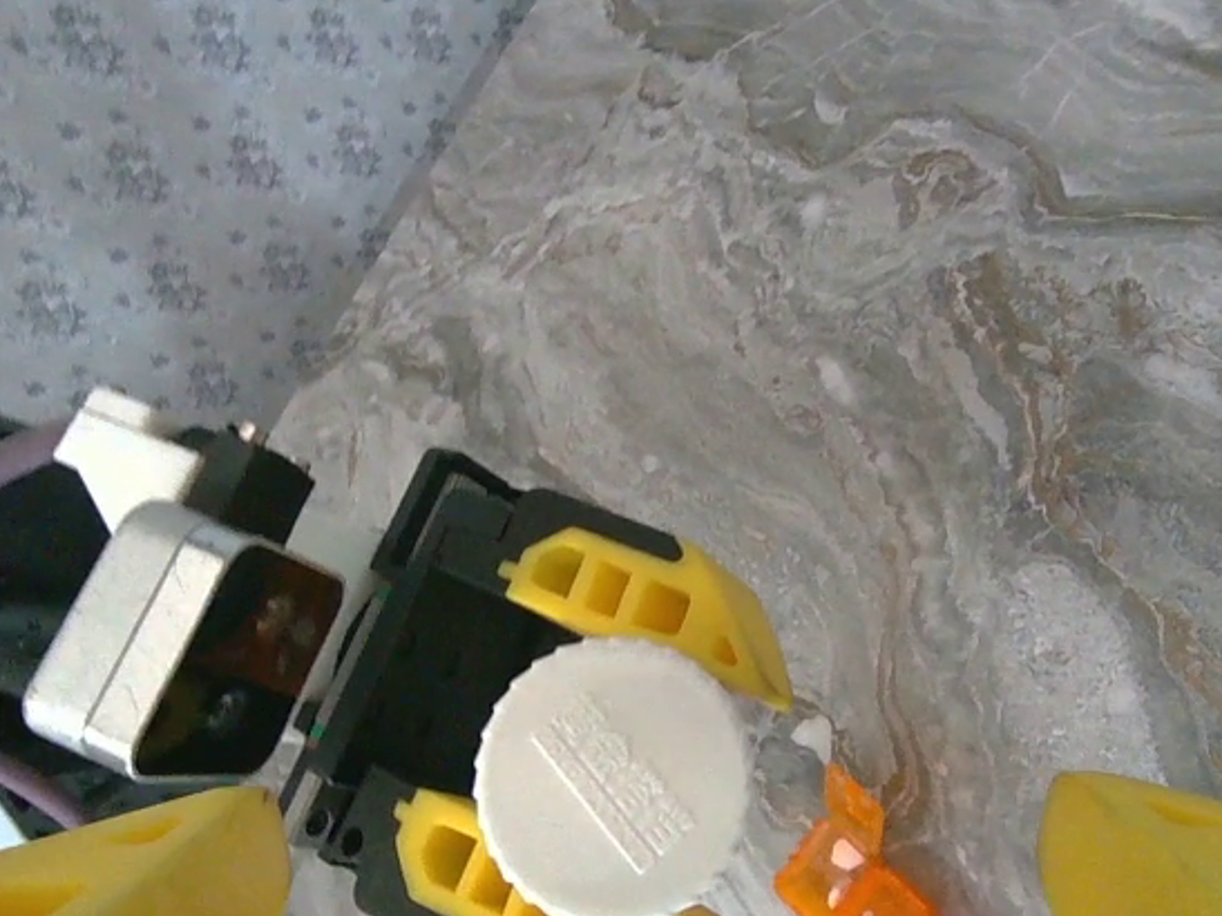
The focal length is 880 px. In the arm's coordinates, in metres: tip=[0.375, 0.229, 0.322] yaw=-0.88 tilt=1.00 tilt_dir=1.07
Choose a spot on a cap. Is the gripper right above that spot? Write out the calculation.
Cap: at (613, 762)
Spot straight below the gripper: (1060, 877)
Error right in the picture ≈ -0.021 m
Error up in the picture ≈ 0.011 m
Picture right, in the arm's axes = (cos(yaw), sin(yaw)) = (cos(-0.88), sin(-0.88)) = (0.637, -0.771)
Picture up, in the arm's axes = (-sin(yaw), cos(yaw)) = (0.771, 0.637)
Move = error right * picture right + error up * picture up = -0.021 * (0.637, -0.771) + 0.011 * (0.771, 0.637) = (-0.005, 0.023) m
Goal = tip + move = (0.375, 0.229) + (-0.005, 0.023) = (0.370, 0.252) m
Distance to move = sqrt((-0.005)^2 + 0.023^2) = 0.024 m
Lined up (within 0.02 m)? 0.024 >= 0.02, so no
